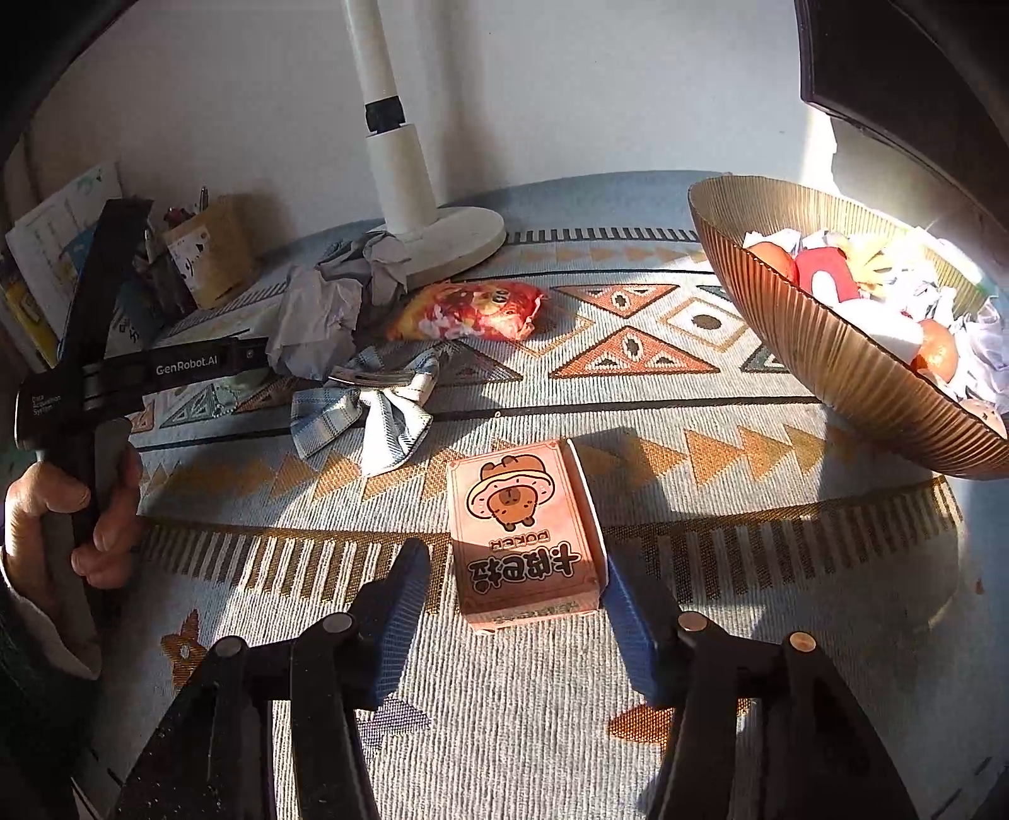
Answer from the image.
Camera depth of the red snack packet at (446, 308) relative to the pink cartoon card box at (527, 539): farther.
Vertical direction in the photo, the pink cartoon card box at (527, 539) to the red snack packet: up.
